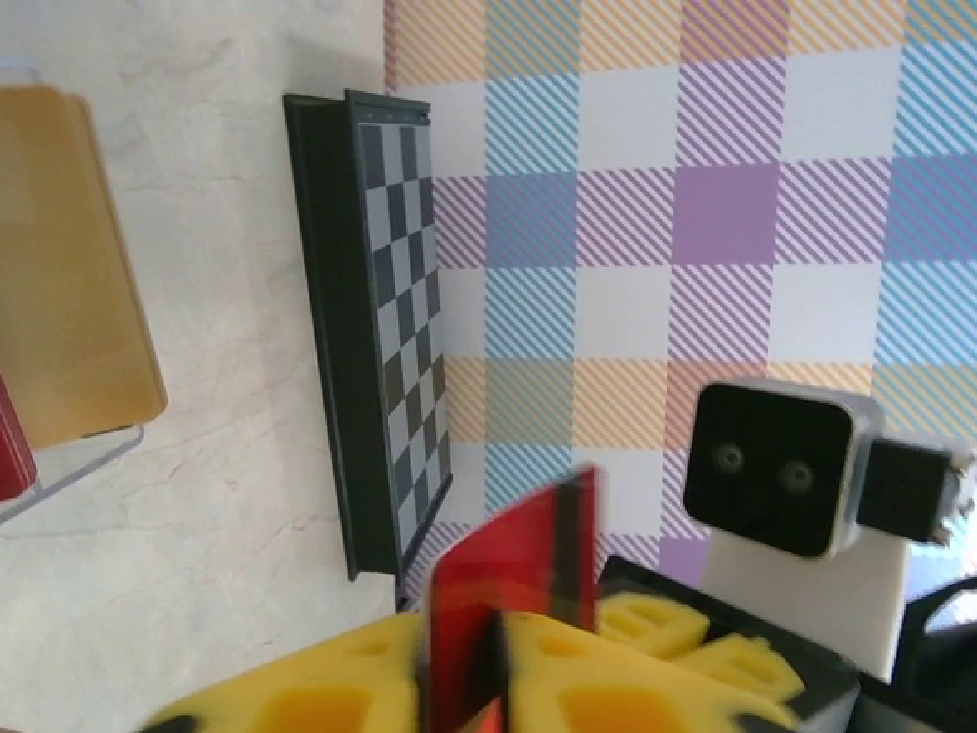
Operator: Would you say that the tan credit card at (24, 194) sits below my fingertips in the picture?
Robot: no
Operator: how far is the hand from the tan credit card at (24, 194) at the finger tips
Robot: 14.5 cm
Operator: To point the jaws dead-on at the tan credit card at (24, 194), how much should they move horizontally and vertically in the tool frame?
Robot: 10.3 cm to the left / 4.9 cm up
